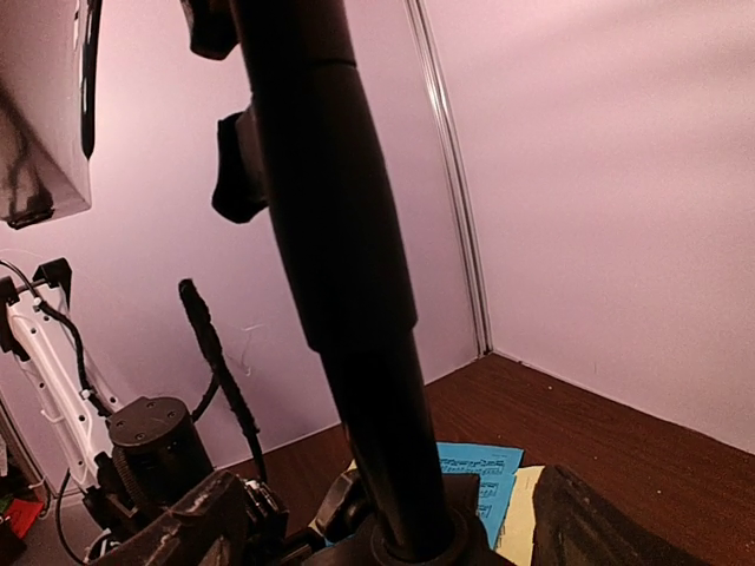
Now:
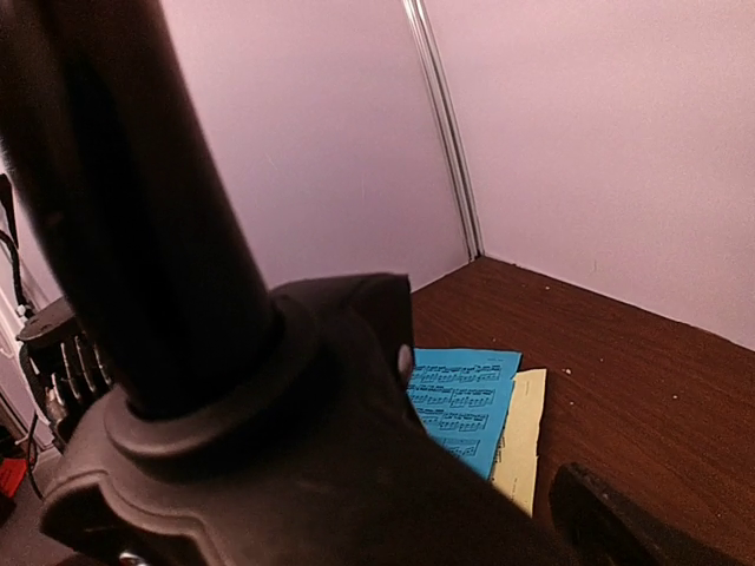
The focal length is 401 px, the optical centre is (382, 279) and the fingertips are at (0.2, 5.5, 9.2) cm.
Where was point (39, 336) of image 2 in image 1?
[137, 445]
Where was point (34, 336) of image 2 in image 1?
[132, 444]
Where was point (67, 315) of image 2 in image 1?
[162, 428]
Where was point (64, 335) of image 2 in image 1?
[159, 445]
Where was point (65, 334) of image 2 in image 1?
[160, 445]
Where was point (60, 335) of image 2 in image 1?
[156, 445]
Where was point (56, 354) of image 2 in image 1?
[148, 460]
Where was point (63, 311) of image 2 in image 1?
[152, 422]
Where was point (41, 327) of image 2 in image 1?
[134, 434]
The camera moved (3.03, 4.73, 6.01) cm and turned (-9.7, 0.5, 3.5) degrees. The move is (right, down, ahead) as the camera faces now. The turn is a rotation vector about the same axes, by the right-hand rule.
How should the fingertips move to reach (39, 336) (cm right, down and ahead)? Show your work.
Same point in image 1: (137, 445)
Lens distortion: too large to triangulate
Depth ≈ 14.7 cm
Right of the camera ≈ -17.1 cm
Down from the camera ≈ 2.8 cm
From the fingertips = (right, down, depth) - fingertips = (-17.1, 2.8, 14.7) - (0.2, 5.5, 9.2) = (-17.3, -2.7, 5.5) cm
Is that point where the fingertips would close? no
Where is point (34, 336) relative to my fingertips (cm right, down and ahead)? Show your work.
Same point in image 1: (132, 444)
Lens distortion: too large to triangulate
Depth ≈ 14.7 cm
Right of the camera ≈ -17.5 cm
Down from the camera ≈ 2.9 cm
From the fingertips = (right, down, depth) - fingertips = (-17.5, 2.9, 14.7) - (0.2, 5.5, 9.2) = (-17.7, -2.6, 5.5) cm
Is that point where the fingertips would close? no
